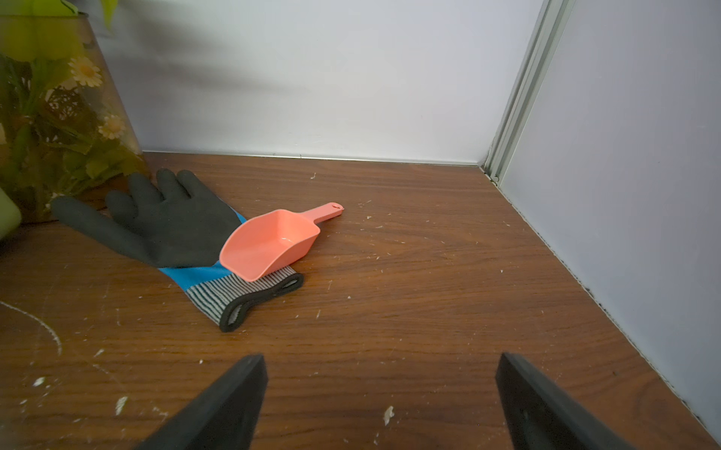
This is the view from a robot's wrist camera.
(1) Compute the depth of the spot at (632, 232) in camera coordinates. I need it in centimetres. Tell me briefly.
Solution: Looks like 28.2 centimeters.
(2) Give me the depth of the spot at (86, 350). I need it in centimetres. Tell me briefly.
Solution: Around 18.7 centimeters.
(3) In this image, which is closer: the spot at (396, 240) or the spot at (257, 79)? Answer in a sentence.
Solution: It looks like the spot at (396, 240) is nearer.
